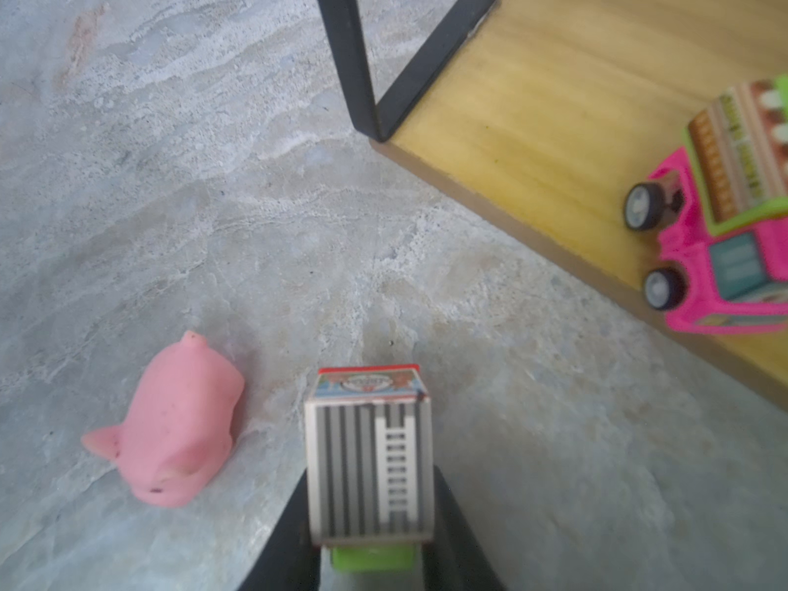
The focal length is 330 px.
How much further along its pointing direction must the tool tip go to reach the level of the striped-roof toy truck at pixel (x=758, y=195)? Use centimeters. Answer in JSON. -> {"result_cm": 0.7}
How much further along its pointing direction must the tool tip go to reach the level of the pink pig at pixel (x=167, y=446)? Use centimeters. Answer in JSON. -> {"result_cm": 0.5}
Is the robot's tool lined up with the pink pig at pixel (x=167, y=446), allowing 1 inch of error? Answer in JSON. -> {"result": false}
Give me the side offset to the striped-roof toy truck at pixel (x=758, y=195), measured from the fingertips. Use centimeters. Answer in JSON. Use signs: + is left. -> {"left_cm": -8.1}
